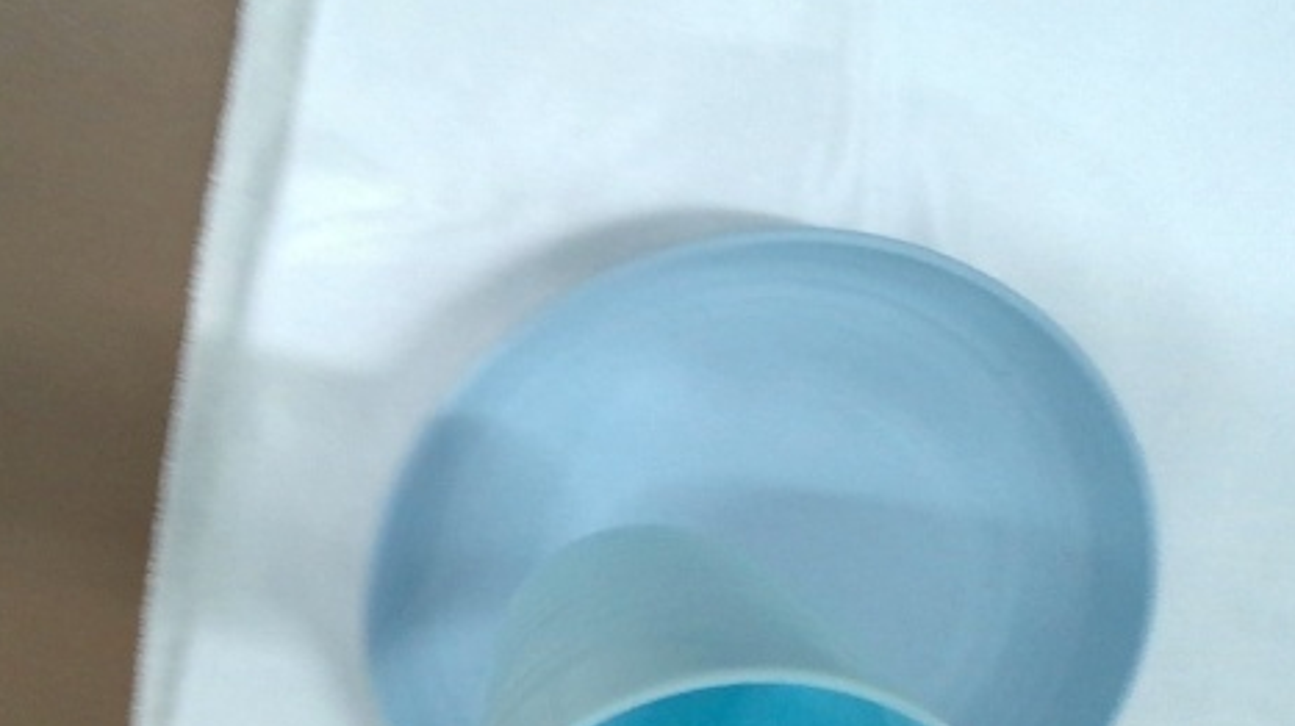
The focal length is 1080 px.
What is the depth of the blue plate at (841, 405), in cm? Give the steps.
Real size ≈ 19.4 cm
Edges: (402, 476), (1153, 543)
Size in the image = √((1153 - 402)² + (543 - 476)²) = 754 px
Depth = focal length × real size / size in the image = 1080 × 19.4 / 754 = 27.8 cm
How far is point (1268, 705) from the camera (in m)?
0.308
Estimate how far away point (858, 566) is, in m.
0.284
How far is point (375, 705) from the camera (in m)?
0.299
